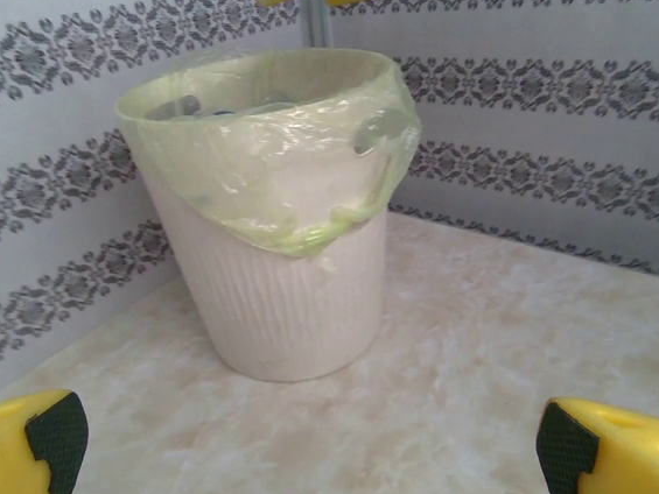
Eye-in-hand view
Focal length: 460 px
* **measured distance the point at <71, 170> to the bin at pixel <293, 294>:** 13.0 inches
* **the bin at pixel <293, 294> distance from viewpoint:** 16.6 inches
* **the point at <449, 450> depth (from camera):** 16.4 inches
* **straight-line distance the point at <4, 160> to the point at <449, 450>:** 21.4 inches
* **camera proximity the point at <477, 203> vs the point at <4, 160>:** the point at <4, 160>
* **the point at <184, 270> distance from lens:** 18.0 inches
